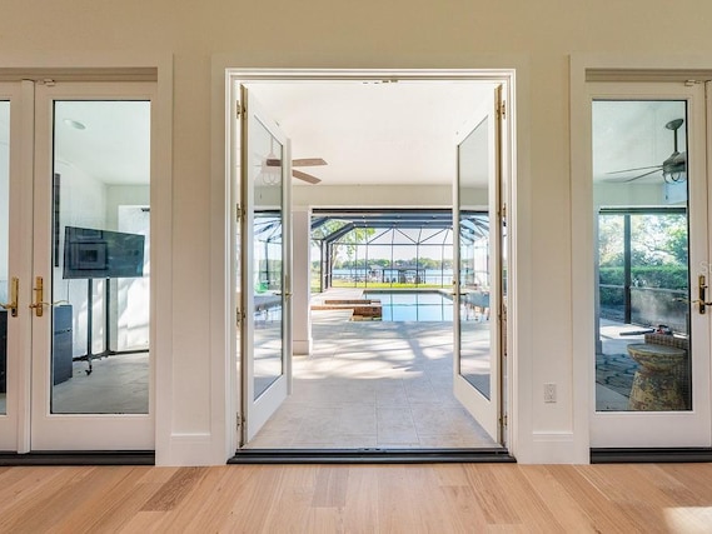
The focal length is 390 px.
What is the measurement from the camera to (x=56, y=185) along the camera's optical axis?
8.44 ft

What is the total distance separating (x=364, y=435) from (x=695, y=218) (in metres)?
2.62

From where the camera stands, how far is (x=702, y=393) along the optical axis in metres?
2.35

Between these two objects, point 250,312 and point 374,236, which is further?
point 374,236

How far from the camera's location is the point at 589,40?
229 cm

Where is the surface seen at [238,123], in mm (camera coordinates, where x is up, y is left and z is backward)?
(929, 755, -2527)

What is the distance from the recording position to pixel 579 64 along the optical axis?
228 cm

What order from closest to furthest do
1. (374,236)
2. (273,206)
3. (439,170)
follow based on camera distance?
(273,206) < (439,170) < (374,236)

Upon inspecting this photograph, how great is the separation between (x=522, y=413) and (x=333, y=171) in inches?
166

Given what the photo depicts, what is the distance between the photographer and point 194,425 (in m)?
2.38

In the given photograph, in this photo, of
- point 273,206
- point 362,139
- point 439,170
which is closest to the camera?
point 273,206

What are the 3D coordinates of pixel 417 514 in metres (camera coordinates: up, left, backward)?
(-1.19, -0.30, -1.84)

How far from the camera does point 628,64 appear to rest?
2277 millimetres

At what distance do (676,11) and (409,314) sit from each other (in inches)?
380

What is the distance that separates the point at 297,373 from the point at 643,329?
3.37 metres

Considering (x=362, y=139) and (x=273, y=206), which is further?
(x=362, y=139)

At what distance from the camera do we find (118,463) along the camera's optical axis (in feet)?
7.81

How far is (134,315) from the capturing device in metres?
2.85

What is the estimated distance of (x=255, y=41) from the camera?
2372 millimetres

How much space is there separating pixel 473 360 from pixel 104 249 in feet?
9.35

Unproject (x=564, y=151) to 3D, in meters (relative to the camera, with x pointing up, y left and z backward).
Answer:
(0.71, -1.29, -2.31)

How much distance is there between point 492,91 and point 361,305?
9310mm

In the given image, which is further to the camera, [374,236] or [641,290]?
[374,236]
